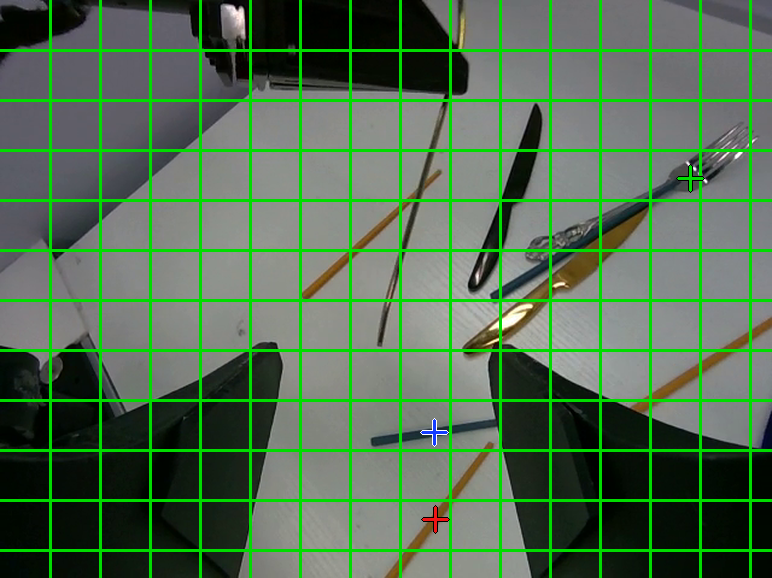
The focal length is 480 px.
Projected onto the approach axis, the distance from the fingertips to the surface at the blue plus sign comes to 77 mm.
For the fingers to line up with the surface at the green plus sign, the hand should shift 261 mm right.
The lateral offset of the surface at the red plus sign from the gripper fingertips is 40 mm right.
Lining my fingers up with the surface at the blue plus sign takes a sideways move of 41 mm right.
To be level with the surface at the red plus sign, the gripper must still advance 17 mm.
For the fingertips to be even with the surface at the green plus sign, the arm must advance 253 mm.
